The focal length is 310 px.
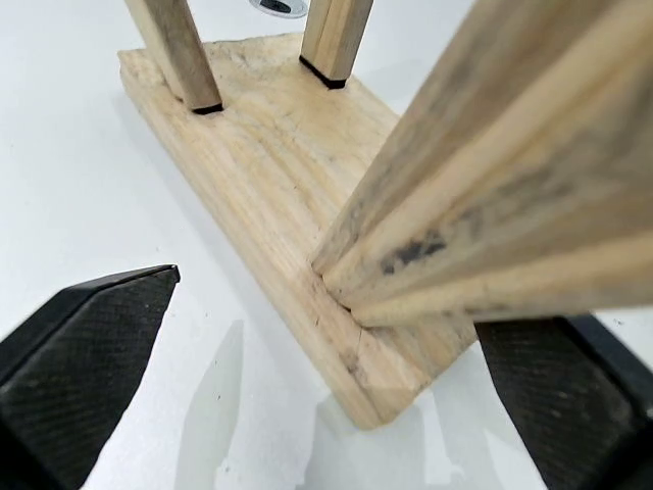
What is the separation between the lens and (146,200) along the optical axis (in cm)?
16.5

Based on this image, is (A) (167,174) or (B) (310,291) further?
(A) (167,174)

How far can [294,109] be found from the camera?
188 millimetres

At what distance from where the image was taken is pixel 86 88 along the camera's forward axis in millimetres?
197

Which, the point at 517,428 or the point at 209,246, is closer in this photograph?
the point at 517,428

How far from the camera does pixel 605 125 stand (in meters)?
0.042

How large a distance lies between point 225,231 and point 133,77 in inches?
4.09

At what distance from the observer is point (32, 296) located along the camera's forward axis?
0.420 feet

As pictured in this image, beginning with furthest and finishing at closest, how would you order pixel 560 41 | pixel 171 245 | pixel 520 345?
pixel 171 245
pixel 520 345
pixel 560 41

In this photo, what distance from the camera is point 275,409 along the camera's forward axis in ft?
0.417

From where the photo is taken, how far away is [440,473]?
12.8 cm

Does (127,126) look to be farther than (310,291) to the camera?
Yes

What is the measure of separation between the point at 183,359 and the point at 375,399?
0.081 meters

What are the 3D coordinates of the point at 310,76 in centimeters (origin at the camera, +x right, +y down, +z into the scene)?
(-1.1, -12.6, 21.1)

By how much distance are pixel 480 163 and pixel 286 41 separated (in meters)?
0.226

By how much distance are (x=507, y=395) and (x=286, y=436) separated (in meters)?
0.086

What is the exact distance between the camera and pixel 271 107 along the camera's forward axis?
184 millimetres

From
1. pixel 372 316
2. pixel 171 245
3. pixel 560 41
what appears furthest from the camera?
pixel 171 245

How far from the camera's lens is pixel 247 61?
202 mm

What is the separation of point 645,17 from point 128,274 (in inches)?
4.09

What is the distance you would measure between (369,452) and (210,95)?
189mm

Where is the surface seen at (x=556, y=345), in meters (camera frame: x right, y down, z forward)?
(0.043, 0.016, 0.058)

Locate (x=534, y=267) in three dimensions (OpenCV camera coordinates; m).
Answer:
(0.040, 0.001, 0.060)
